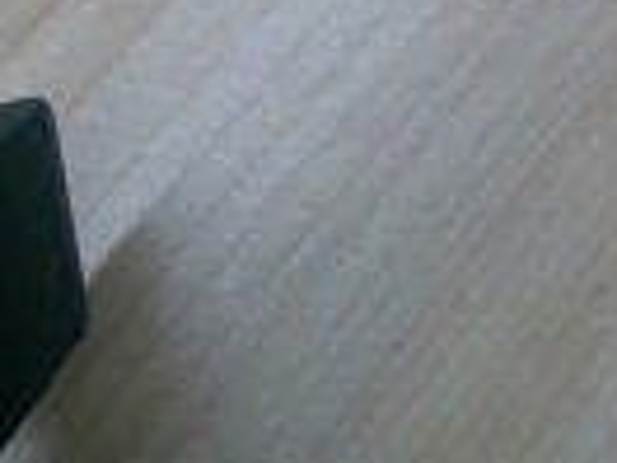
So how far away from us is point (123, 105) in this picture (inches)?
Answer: 4.3
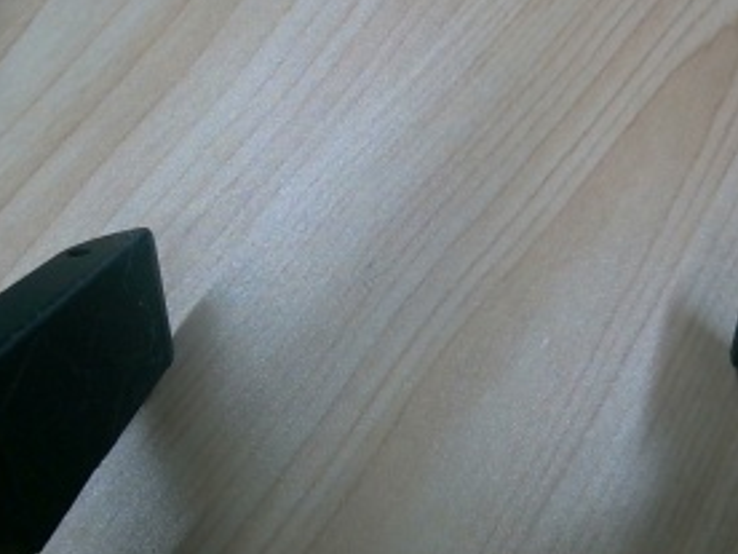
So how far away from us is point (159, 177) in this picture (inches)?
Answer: 4.4
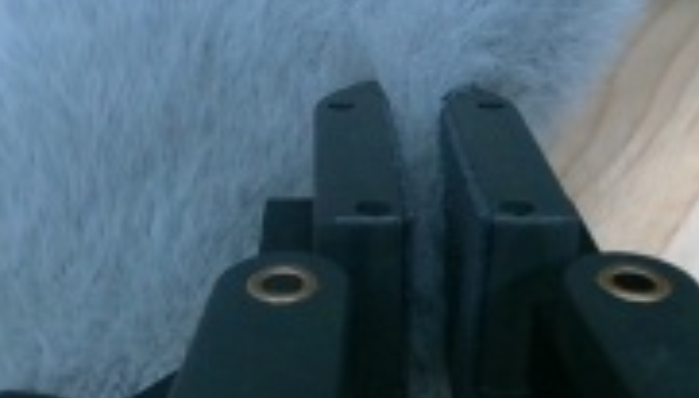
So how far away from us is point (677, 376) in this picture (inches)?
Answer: 2.4
